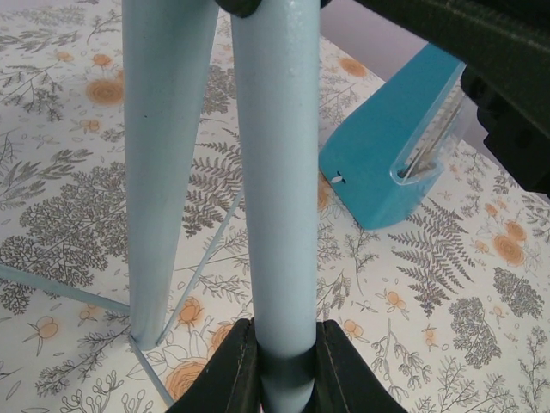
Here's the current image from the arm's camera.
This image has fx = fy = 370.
If an object at the centre and the blue metronome were listed from left to right, would the blue metronome be listed after or before the centre object? after
Would a small pan to the left move the blue metronome closer to the edge of the picture? yes
